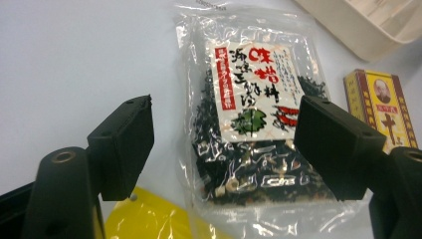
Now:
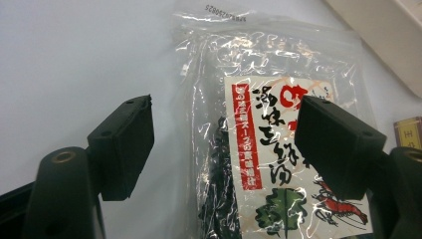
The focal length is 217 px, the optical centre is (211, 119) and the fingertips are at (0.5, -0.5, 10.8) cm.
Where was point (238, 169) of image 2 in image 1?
[219, 98]
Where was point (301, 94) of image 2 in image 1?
[264, 53]
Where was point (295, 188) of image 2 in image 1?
[258, 108]
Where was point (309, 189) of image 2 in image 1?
[268, 109]
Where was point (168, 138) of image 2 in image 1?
[172, 83]
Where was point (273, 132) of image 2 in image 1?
[243, 76]
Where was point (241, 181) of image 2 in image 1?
[221, 105]
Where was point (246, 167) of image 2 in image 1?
[224, 97]
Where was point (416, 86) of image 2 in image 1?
[359, 51]
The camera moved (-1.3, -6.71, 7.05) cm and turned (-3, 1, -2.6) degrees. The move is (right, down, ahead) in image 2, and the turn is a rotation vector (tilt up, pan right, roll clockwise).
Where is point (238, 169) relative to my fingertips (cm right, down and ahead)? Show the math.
Match in image 1: (219, 98)
Lens distortion: small
With the camera's turn undone = (219, 98) rotated by (3, -1, 2.6) degrees = (216, 87)
Shift in y = 87 - 169 = -82 px
Pixels from centre = 87 - 119 = -32 px
Depth = (focal length × move down - pixels from centre × move ahead) / shift = (217 × (-6.71) - (-32) × 7.05) / (-82) = (-1456.07 - (-225.6)) / (-82) = -1230.47 / (-82) = 15.0 cm
Right of the camera = (x - centre x) × depth / focal length = (238 - 211) × 15.0 / 217 = 1.9 cm
Down from the camera = (y - centre y) × depth / focal length = (169 - 119) × 15.0 / 217 = 3.5 cm
Offset = (right, down, depth) - fingertips = (1.9, 3.5, 15.0) - (0.5, -0.5, 10.8) = (1.4, 4.0, 4.2) cm
Between the fingers? no
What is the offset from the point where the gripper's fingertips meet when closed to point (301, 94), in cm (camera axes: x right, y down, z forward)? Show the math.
Match in image 1: (264, 53)
Lens distortion: small
With the camera's turn undone = (264, 53) rotated by (3, -1, 2.6) degrees = (264, 43)
Shift in y = 43 - 94 = -51 px
Pixels from centre = 43 - 119 = -76 px
Depth = (focal length × move down - pixels from centre × move ahead) / shift = (217 × (-6.71) - (-76) × 7.05) / (-51) = (-1456.07 - (-535.8)) / (-51) = -920.27 / (-51) = 18.0 cm
Right of the camera = (x - centre x) × depth / focal length = (301 - 211) × 18.0 / 217 = 7.5 cm
Down from the camera = (y - centre y) × depth / focal length = (94 - 119) × 18.0 / 217 = -2.1 cm
Offset = (right, down, depth) - fingertips = (7.5, -2.1, 18.0) - (0.5, -0.5, 10.8) = (7.0, -1.6, 7.2) cm
Between the fingers? no
